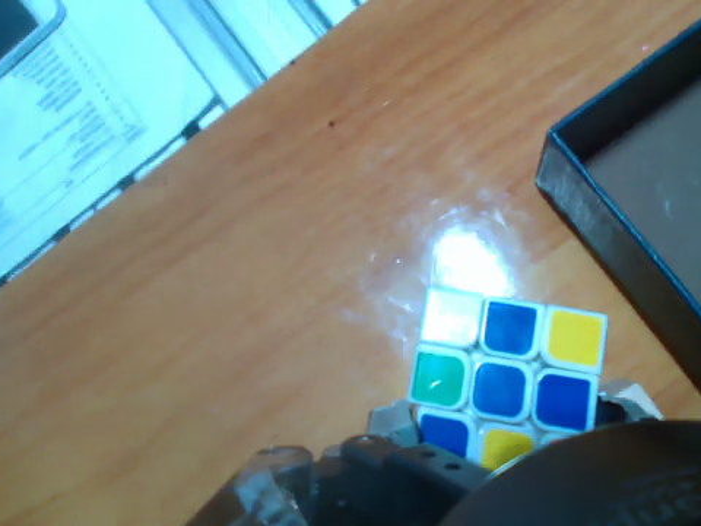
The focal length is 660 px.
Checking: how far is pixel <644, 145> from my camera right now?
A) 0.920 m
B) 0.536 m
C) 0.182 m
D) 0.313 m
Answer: D)
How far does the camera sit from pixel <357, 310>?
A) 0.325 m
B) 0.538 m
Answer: A)
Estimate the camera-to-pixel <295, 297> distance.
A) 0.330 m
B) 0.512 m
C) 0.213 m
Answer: A)
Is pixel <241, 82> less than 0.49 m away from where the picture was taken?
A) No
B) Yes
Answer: B)
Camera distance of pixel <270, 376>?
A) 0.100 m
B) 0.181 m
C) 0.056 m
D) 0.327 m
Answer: D)
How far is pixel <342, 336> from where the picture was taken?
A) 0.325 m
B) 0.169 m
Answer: A)
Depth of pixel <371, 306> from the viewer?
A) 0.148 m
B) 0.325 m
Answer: B)
